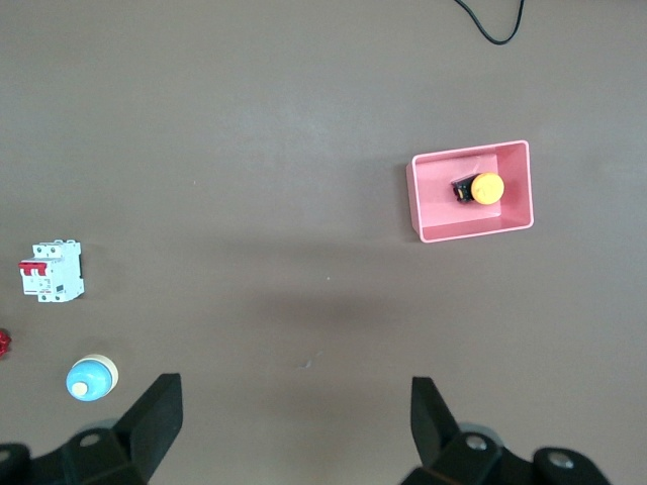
[request] How much larger is the depth of the point at (492, 357) than that of the yellow button seen at (488, 188)?
1) 11.8 centimeters
2) 6.4 centimeters
[reply] 1
[request] camera to the point at (137, 359) distance pls
1) 103.3 centimeters
2) 57.4 centimeters
[reply] 2
[request] At what distance from the camera does the point at (133, 162) appear?
1) 53.2 centimeters
2) 24.4 centimeters
[reply] 1
[request] Estimate the true distance between the yellow button seen at (488, 188) and the point at (386, 111).
1) 17.1 centimeters
2) 5.5 centimeters
3) 9.7 centimeters
[reply] 1
[request] Is the point at (129, 202) in excess of 30 centimeters from the lens?
1) Yes
2) No
[reply] 1
[request] For this image, determine the depth of the point at (386, 111).
1) 110.0 centimeters
2) 25.5 centimeters
3) 12.3 centimeters
4) 53.0 centimeters
[reply] 4
